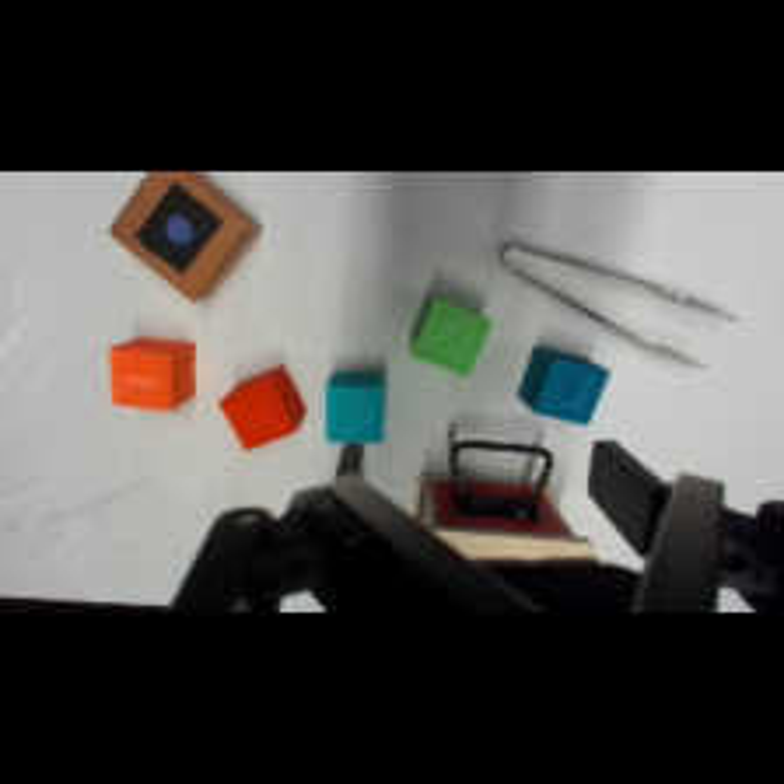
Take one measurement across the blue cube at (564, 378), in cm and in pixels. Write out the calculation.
Real span ≈ 5.8 cm
Edge pixels: (552, 415), (572, 355)
Span in pixels = √((572 − 552)² + (415 − 355)²) = 63 px
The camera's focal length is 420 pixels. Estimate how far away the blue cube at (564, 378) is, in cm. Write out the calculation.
Depth = focal length × real span ÷ span in pixels = 420 × 5.8 ÷ 63 = 38.7 cm
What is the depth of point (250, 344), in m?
0.427
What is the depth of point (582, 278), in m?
0.411
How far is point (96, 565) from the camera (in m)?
0.501
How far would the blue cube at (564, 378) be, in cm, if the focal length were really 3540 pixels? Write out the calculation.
Depth = focal length × real span ÷ span in pixels = 3540 × 5.8 ÷ 63 = 325.9 cm
